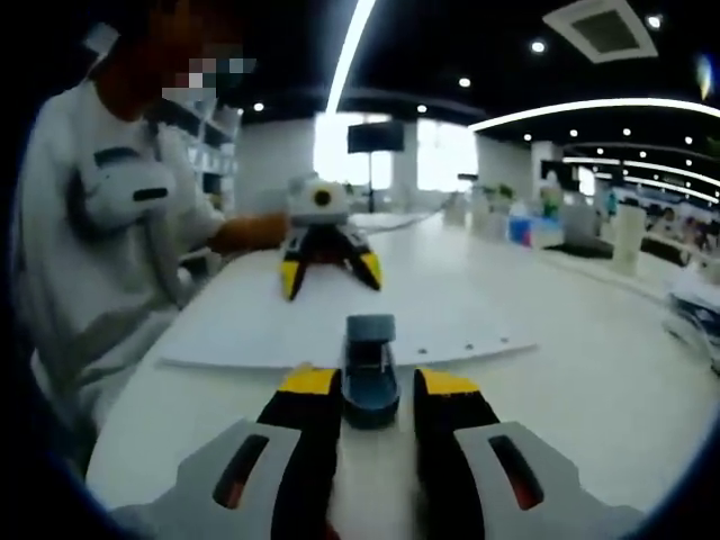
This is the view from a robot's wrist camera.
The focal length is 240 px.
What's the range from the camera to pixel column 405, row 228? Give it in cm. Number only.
69.3
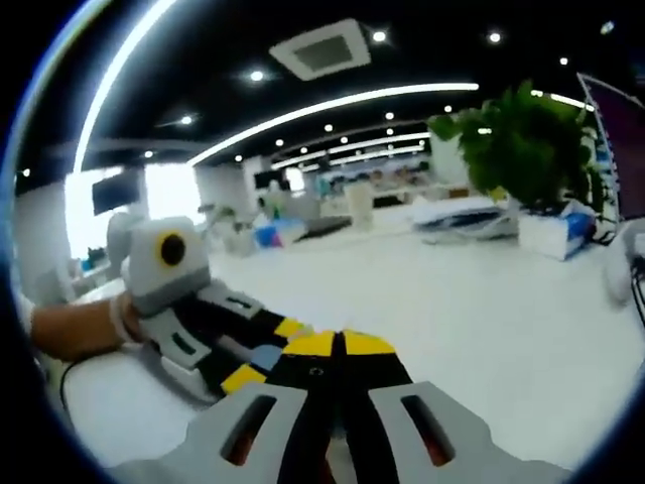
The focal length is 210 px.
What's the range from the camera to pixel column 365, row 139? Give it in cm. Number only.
525.5
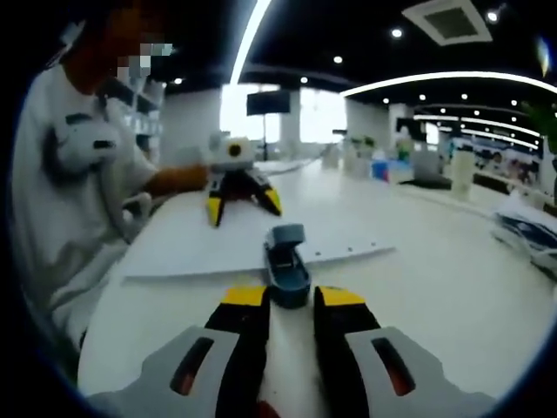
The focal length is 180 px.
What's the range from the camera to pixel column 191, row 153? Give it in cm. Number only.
374.7
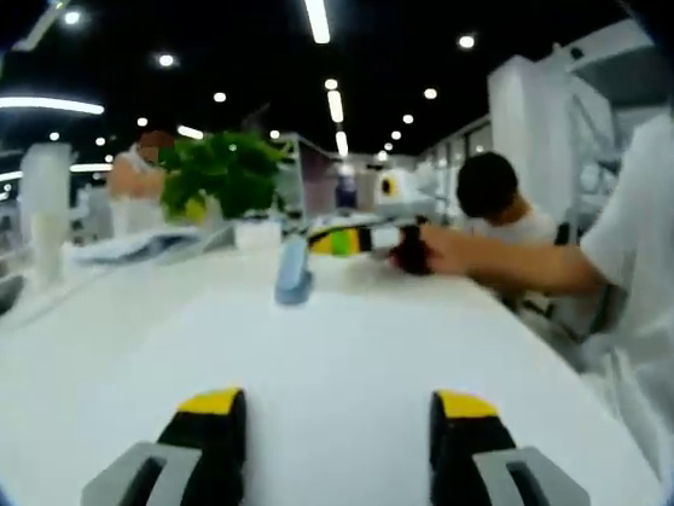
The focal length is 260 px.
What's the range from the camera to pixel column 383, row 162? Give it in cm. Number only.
655.5
